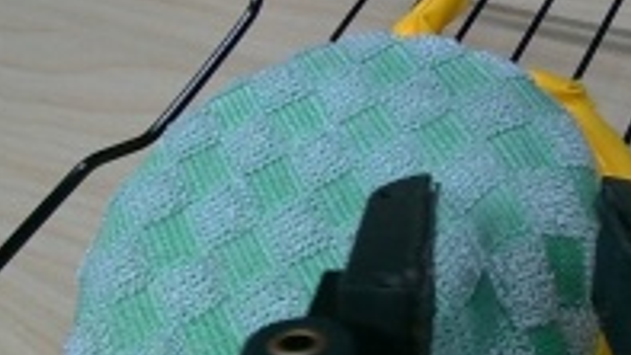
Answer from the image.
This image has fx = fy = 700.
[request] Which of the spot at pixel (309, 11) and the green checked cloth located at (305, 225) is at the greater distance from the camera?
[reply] the spot at pixel (309, 11)
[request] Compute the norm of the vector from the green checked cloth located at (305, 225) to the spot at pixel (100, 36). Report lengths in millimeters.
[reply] 215 millimetres
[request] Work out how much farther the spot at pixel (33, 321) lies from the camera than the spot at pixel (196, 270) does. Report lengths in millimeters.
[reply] 97 millimetres
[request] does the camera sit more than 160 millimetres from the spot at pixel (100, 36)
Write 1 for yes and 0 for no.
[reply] 1
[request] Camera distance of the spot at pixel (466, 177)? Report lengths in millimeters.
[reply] 124 millimetres
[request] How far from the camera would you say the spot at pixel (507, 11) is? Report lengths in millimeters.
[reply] 229 millimetres
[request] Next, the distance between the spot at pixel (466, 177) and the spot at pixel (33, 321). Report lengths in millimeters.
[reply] 164 millimetres
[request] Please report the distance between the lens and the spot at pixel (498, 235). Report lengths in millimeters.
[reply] 111 millimetres
